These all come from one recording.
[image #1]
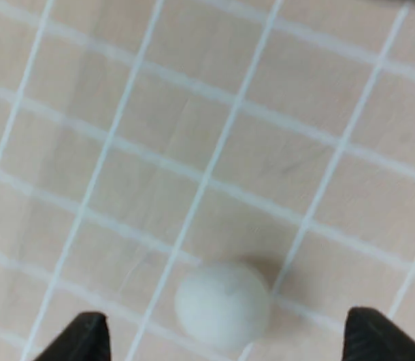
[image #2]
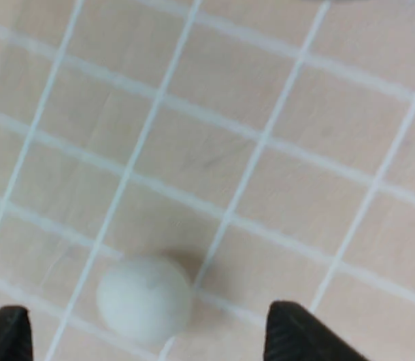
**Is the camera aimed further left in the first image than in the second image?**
yes

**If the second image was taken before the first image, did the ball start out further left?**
yes

